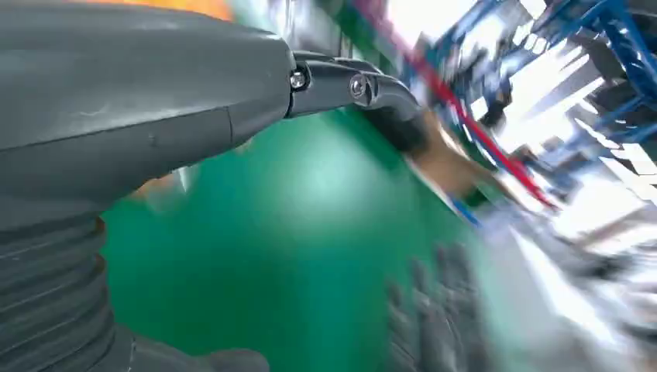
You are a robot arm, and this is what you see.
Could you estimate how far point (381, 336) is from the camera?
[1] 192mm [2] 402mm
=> [2]
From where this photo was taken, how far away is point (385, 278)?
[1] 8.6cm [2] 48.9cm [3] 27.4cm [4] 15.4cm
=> [2]
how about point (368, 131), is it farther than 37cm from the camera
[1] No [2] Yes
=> [2]
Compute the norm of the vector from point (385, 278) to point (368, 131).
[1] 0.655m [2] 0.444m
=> [2]
